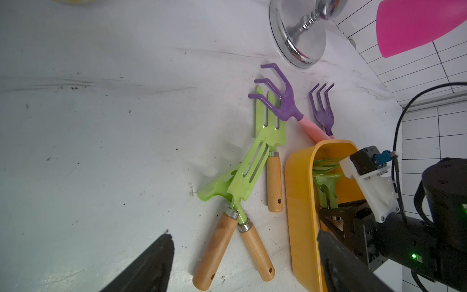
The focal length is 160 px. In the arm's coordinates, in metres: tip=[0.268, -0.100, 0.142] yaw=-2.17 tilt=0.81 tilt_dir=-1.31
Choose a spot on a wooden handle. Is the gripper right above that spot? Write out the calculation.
Wooden handle: pixel (211, 259)
Spot straight below the gripper: (182, 200)
Gap right in the image ≈ 0.030 m
Gap up in the image ≈ -0.064 m
Image right, in the arm's axes = (cos(yaw), sin(yaw)) = (cos(-2.17), sin(-2.17)) = (-0.564, -0.826)
Image up, in the arm's axes = (-sin(yaw), cos(yaw)) = (0.826, -0.564)
Move = gap right * image right + gap up * image up = 0.030 * (-0.564, -0.826) + (-0.064) * (0.826, -0.564) = (-0.070, 0.011) m
New position = tip + move = (0.268, -0.100) + (-0.070, 0.011) = (0.198, -0.089) m
Length of the move = sqrt((-0.070)^2 + 0.011^2) = 0.071 m
Lined up (within 0.02 m)? 0.071 >= 0.02, so no
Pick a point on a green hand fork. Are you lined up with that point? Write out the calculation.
Green hand fork: pixel (276, 133)
Spot straight below the gripper: (182, 200)
Gap right in the image ≈ 0.153 m
Gap up in the image ≈ 0.091 m
Image right, in the arm's axes = (cos(yaw), sin(yaw)) = (cos(-2.17), sin(-2.17)) = (-0.564, -0.826)
Image up, in the arm's axes = (-sin(yaw), cos(yaw)) = (0.826, -0.564)
Move = gap right * image right + gap up * image up = 0.153 * (-0.564, -0.826) + 0.091 * (0.826, -0.564) = (-0.011, -0.178) m
New position = tip + move = (0.268, -0.100) + (-0.011, -0.178) = (0.257, -0.278) m
Length of the move = sqrt((-0.011)^2 + (-0.178)^2) = 0.178 m
Lined up (within 0.02 m)? 0.178 >= 0.02, so no
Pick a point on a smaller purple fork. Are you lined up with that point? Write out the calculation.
Smaller purple fork: pixel (323, 116)
Spot straight below the gripper: (182, 200)
Gap right in the image ≈ 0.299 m
Gap up in the image ≈ 0.141 m
Image right, in the arm's axes = (cos(yaw), sin(yaw)) = (cos(-2.17), sin(-2.17)) = (-0.564, -0.826)
Image up, in the arm's axes = (-sin(yaw), cos(yaw)) = (0.826, -0.564)
Move = gap right * image right + gap up * image up = 0.299 * (-0.564, -0.826) + 0.141 * (0.826, -0.564) = (-0.052, -0.326) m
New position = tip + move = (0.268, -0.100) + (-0.052, -0.326) = (0.216, -0.426) m
Length of the move = sqrt((-0.052)^2 + (-0.326)^2) = 0.330 m
Lined up (within 0.02 m)? 0.330 >= 0.02, so no
